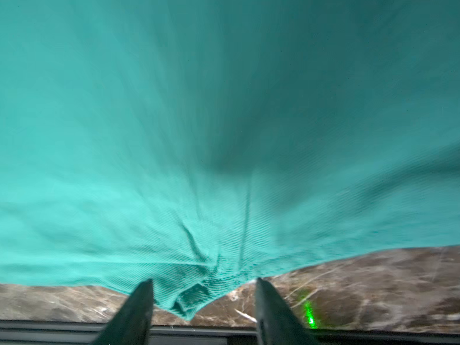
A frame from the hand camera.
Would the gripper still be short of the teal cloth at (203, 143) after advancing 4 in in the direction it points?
no
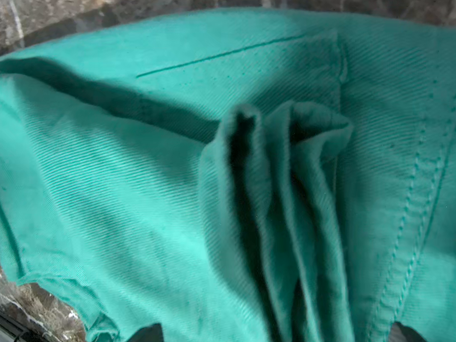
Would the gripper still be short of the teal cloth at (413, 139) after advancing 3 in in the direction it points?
no
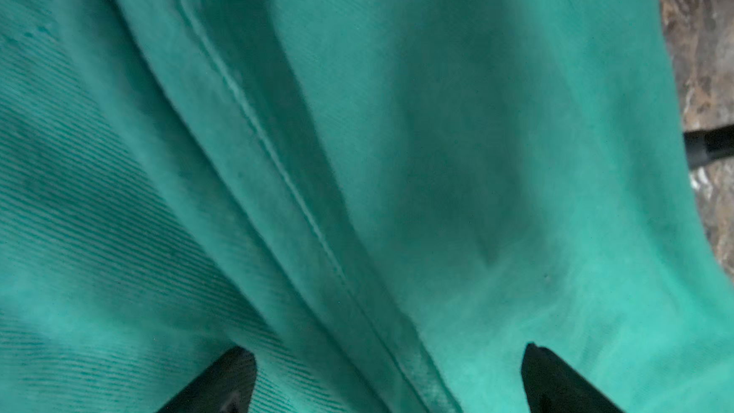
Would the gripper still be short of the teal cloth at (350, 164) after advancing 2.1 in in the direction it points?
no
